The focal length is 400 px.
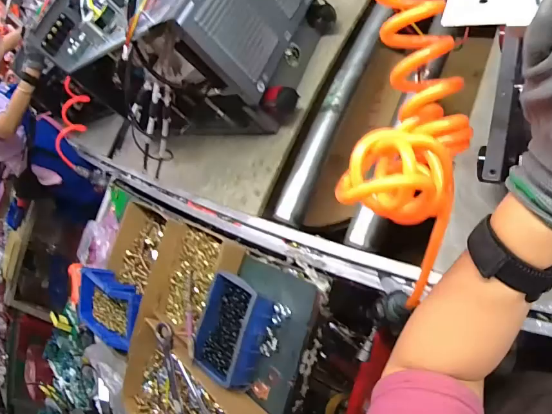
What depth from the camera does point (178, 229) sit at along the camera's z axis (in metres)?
0.672

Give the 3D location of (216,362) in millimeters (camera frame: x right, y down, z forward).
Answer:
(-98, 213, 528)

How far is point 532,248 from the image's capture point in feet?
0.663

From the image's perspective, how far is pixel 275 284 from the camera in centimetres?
54.3

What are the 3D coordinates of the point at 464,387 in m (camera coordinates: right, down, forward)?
(0.125, 0.136, 0.245)

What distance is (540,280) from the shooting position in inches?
8.34

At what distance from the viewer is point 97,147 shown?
4.228 feet

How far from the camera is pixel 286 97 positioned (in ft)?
2.097

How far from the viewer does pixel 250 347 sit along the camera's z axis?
50.6cm

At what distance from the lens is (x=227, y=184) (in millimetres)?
729

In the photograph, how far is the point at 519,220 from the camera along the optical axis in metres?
0.209
